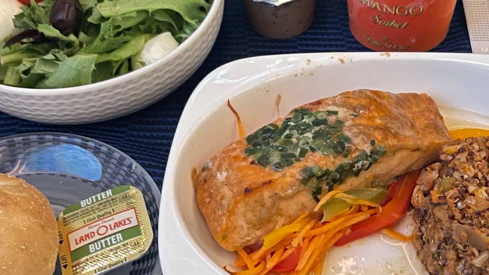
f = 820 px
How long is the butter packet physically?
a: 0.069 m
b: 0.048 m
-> b
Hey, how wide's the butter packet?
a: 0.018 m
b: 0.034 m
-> b
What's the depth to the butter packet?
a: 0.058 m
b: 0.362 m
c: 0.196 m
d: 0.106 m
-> b
